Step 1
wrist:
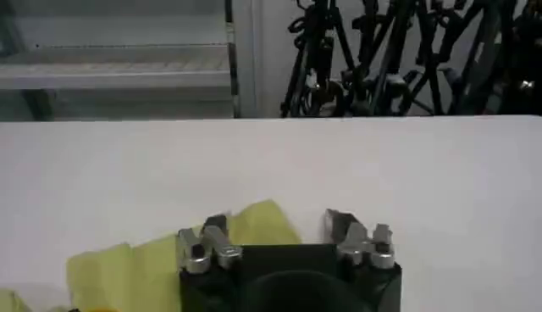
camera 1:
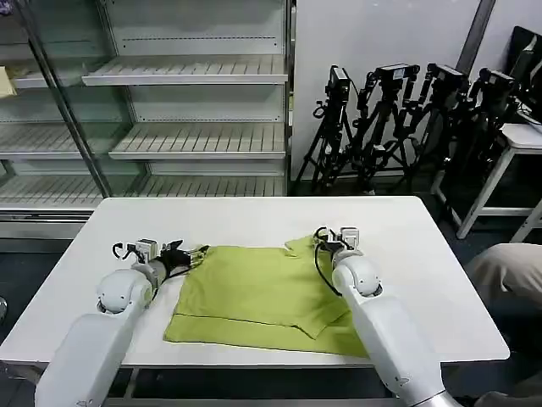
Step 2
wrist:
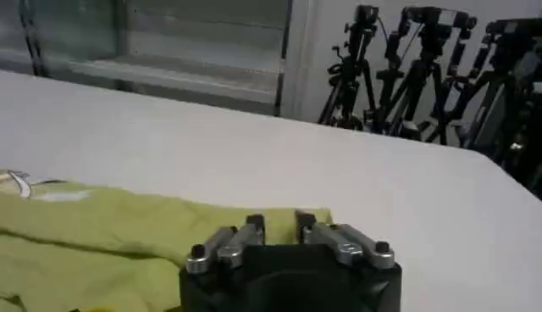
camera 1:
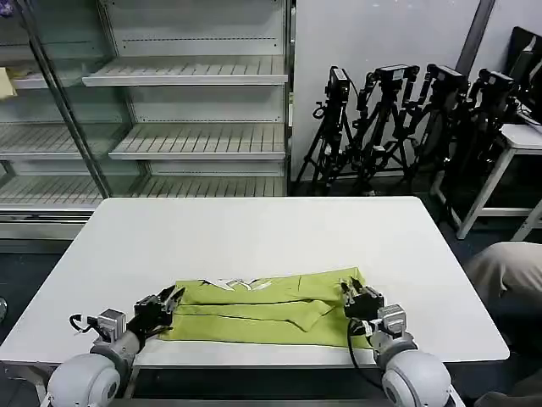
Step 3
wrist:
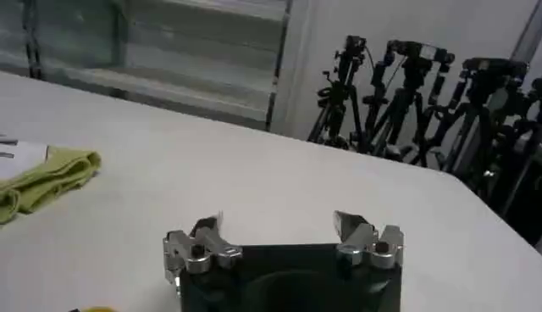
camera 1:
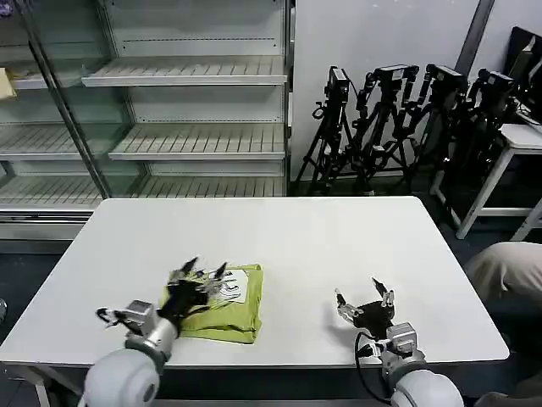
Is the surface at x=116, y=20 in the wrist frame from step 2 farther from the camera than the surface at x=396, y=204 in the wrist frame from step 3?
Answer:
Yes.
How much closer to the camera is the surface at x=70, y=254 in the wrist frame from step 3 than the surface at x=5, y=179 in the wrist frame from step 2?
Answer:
2.8 inches.
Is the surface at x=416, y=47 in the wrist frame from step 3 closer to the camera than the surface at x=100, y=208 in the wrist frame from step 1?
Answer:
No.
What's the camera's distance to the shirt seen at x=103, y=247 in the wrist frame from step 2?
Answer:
9.6 inches.
